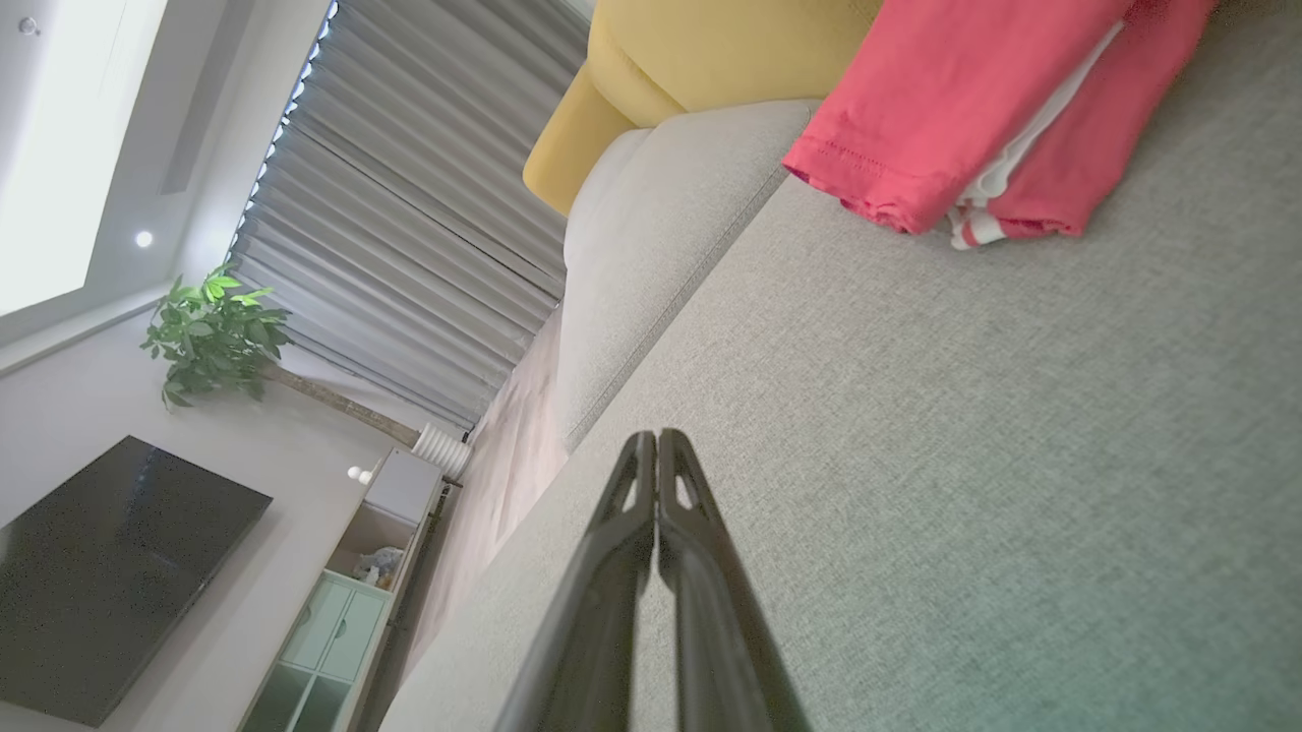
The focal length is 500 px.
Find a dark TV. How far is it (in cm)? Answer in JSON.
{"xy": [103, 580], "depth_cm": 184.2}
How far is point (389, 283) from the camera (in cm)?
356.1
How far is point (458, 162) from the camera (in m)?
3.24
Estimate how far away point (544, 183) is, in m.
2.62
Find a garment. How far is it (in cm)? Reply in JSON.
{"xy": [946, 93], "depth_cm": 19.8}
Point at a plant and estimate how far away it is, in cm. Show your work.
Pixel: (209, 330)
Opposite edges: (209, 273), (220, 391)
Size in the image = sqrt((220 - 209)^2 + (391 - 273)^2) = 119 px
Actual size ≈ 68.7 cm
Distance = focal length * actual size / size in the image = 500 * 68.7 / 119 = 288.7 cm
